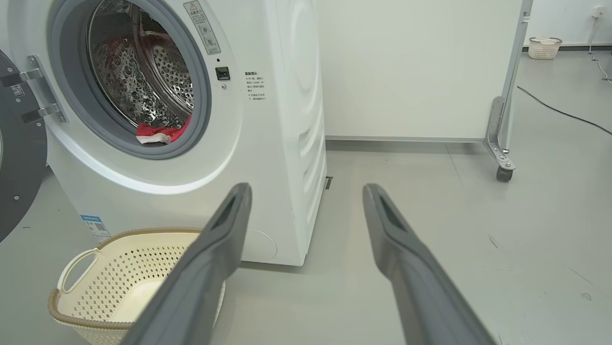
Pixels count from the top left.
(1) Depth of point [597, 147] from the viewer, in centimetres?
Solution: 107.1
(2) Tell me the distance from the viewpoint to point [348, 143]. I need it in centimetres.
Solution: 125.9
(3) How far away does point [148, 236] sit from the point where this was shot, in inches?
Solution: 24.3
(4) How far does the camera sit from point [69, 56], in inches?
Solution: 20.7
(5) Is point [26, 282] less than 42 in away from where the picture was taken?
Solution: Yes
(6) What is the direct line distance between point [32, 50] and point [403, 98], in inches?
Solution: 38.5
